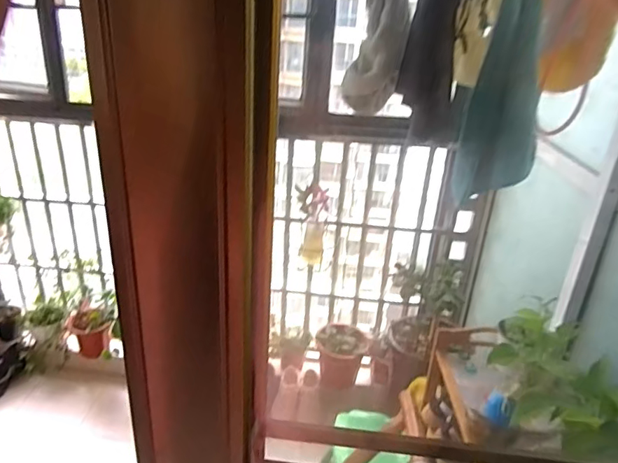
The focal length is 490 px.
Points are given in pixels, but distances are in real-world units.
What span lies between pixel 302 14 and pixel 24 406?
1.99 metres

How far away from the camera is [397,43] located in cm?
69.3

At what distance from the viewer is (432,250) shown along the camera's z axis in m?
1.96

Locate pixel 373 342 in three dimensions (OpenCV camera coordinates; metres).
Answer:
(0.266, 0.463, 2.055)

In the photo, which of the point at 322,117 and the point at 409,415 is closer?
the point at 409,415

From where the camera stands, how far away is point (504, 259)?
5.696ft

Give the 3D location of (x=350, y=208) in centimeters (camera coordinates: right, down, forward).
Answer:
(16.6, -9.1, 196.2)

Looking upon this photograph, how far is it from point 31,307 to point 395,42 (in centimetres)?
210.4

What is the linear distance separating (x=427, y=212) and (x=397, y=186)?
151 mm

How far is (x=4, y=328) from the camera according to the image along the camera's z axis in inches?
83.57

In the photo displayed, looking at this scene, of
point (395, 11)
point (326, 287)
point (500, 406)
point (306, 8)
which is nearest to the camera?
point (395, 11)

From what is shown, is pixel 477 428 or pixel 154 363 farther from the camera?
pixel 477 428

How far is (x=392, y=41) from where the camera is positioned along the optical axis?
0.69m

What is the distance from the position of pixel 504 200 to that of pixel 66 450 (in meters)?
2.04

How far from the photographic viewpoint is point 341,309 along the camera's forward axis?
7.066ft

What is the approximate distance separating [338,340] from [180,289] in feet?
5.75

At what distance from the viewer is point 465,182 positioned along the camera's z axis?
0.76 meters

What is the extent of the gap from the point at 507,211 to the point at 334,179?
24.30 inches

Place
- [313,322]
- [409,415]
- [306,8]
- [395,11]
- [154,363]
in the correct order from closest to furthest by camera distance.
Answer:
1. [154,363]
2. [395,11]
3. [409,415]
4. [306,8]
5. [313,322]

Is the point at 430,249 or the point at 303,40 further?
the point at 430,249

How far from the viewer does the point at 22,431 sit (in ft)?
6.58

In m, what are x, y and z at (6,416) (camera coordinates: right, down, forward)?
(-1.321, 0.811, 2.022)

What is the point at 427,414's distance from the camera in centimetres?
125.1
